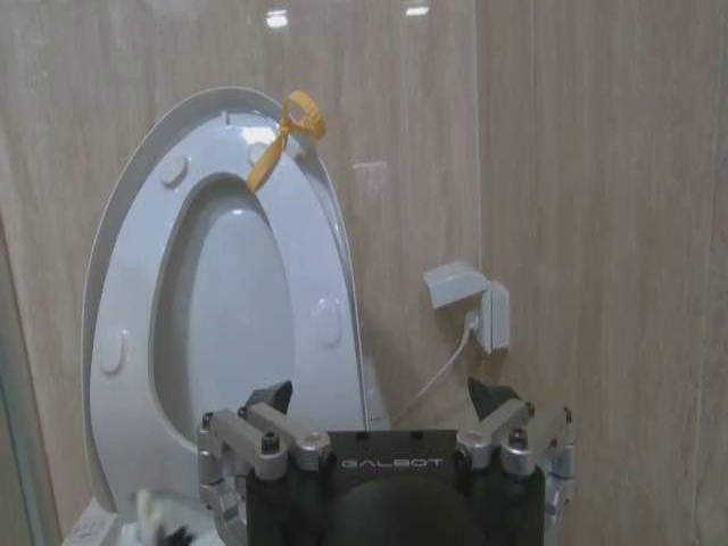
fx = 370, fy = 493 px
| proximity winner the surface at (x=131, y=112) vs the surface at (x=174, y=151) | surface at (x=174, y=151) |
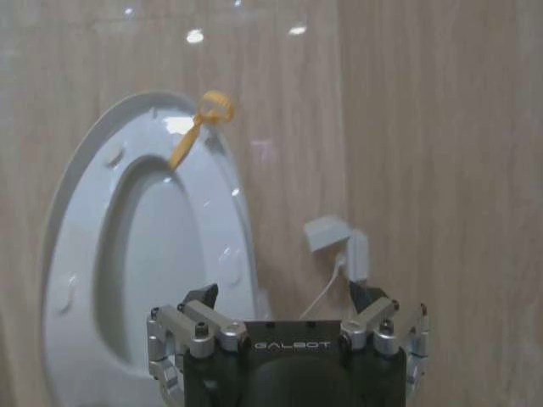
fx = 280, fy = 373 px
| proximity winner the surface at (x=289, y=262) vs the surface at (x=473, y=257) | surface at (x=473, y=257) |
